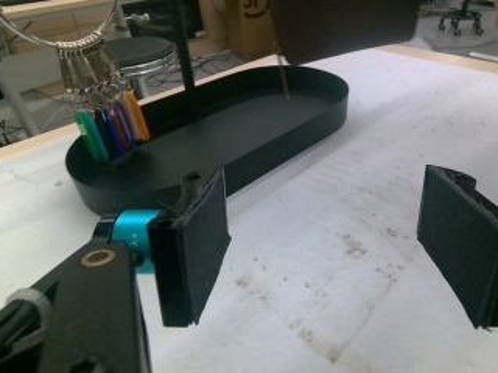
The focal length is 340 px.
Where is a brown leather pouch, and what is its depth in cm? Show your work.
Position in the image: (324, 28)
Endpoints: (276, 32), (413, 32)
Size in the image = 413 - 276 = 137 px
Physical size: about 9.4 cm
Depth = focal length * physical size / size in the image = 340 * 9.4 / 137 = 23.3 cm
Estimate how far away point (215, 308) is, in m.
0.193
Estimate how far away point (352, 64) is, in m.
0.527
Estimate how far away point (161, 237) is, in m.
0.074
